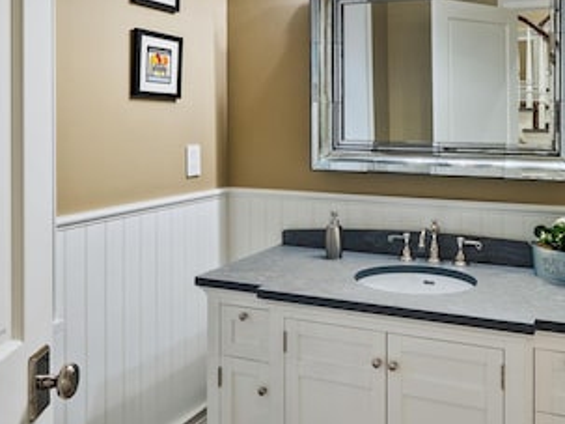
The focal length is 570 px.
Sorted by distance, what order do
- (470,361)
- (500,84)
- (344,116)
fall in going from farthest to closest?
(344,116)
(500,84)
(470,361)

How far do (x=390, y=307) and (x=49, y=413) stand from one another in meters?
0.89

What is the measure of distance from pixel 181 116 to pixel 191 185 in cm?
28

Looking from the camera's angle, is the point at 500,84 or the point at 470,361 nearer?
the point at 470,361

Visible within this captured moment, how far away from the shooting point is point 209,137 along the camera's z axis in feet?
8.06

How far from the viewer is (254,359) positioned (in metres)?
1.91

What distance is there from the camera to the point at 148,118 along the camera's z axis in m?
2.14

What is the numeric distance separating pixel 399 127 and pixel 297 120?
1.47 feet

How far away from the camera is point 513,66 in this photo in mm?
1892

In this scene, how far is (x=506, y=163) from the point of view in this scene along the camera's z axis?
76.3 inches

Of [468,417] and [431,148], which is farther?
[431,148]

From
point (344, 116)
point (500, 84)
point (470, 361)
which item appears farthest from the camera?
point (344, 116)

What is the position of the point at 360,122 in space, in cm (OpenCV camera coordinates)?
(32, -36, 225)

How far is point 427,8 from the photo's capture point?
204 cm

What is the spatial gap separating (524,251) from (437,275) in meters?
0.32

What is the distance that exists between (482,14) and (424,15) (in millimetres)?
225

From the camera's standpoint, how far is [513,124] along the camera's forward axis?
192cm

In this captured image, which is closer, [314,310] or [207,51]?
[314,310]

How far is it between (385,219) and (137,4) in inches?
46.8

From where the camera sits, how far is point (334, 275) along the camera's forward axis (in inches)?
77.2

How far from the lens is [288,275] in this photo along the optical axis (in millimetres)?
1973

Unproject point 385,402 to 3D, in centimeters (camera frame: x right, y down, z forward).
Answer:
(30, 53, 168)

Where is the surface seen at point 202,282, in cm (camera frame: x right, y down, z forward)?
(-24, 22, 196)
